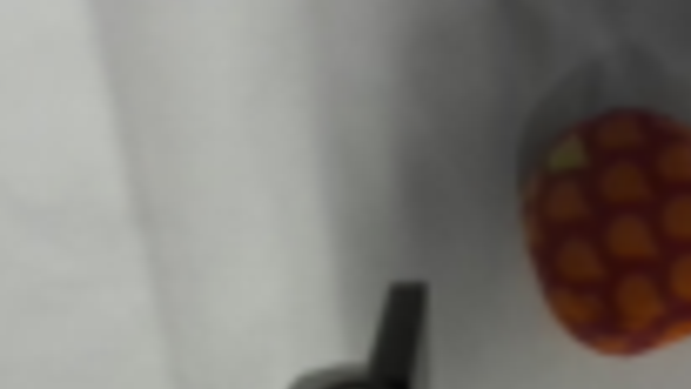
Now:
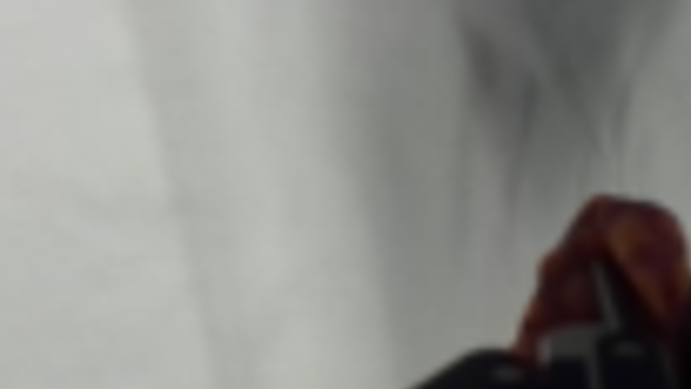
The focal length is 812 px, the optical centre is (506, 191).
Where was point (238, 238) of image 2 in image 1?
[207, 259]
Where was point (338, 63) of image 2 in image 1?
[341, 41]
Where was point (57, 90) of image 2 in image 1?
out of view
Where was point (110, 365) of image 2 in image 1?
out of view
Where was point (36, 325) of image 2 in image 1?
out of view
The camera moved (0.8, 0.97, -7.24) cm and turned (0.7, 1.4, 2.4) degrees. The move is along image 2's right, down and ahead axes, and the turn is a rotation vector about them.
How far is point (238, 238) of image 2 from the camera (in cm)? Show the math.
In image 1: (207, 259)
Lens distortion: small
Without the rotation = (207, 259) rotated by (-0.7, -1.4, -2.4) degrees = (187, 283)
Disparity in x = 187 - 238 = -51 px
Pixels from centre = 187 - 506 = -319 px
Depth = (focal length * move right - pixels from centre * move ahead) / disparity = (812 * 0.8 - (-319) * (-7.24)) / (-51) = (649.6 - 2309.56) / (-51) = -1659.96 / (-51) = 32.5 cm
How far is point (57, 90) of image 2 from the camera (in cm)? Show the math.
In image 1: out of view, so can't triangulate
Estimated depth: about 30.5 cm
